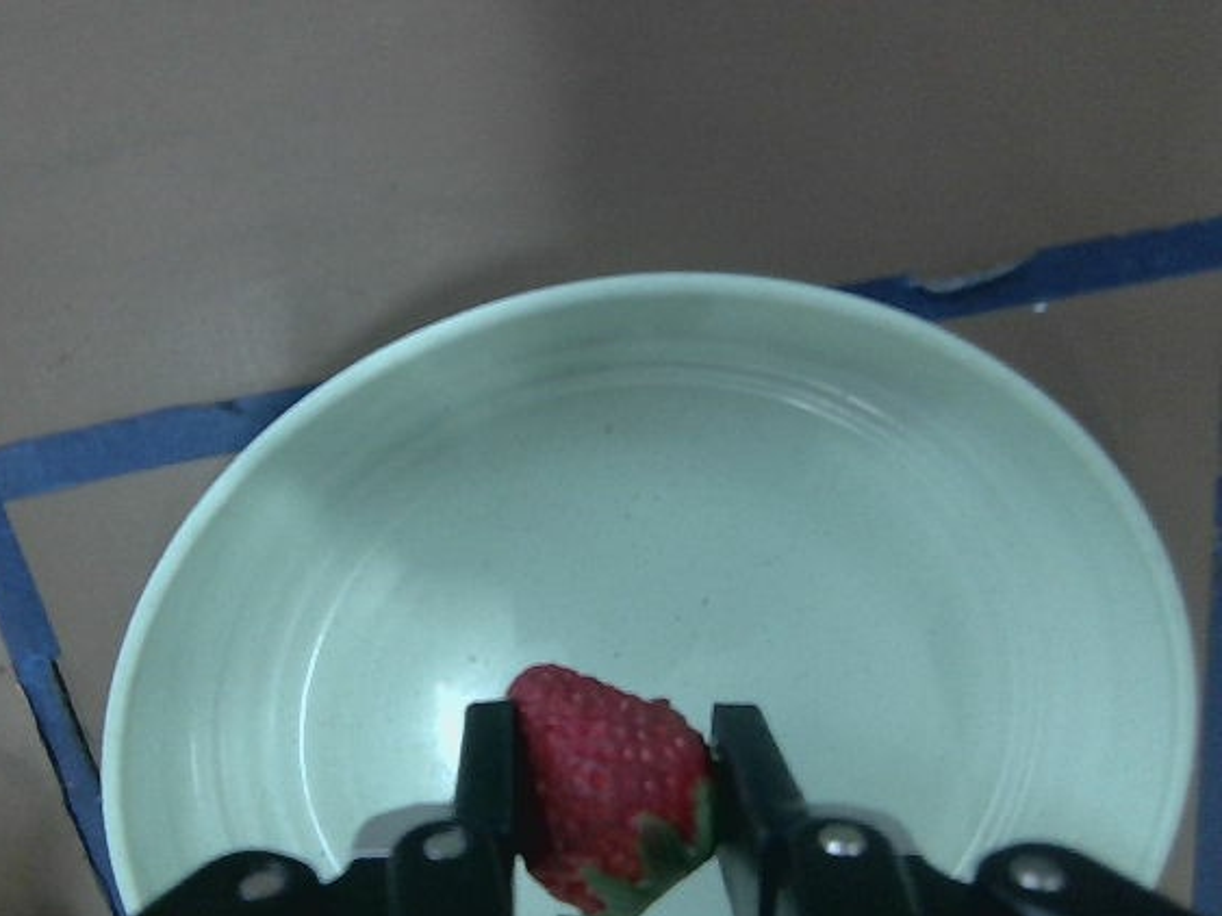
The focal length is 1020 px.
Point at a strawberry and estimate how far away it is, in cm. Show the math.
Position in the image: (617, 760)
Edges: (536, 800), (711, 783)
Apparent size = √((711 - 536)² + (800 - 783)²) = 176 px
Real size ≈ 2.5 cm
Depth = focal length · real size / apparent size = 1020 · 2.5 / 176 = 14.5 cm
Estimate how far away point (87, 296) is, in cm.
17.2
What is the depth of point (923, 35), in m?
0.166
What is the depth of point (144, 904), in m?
0.182
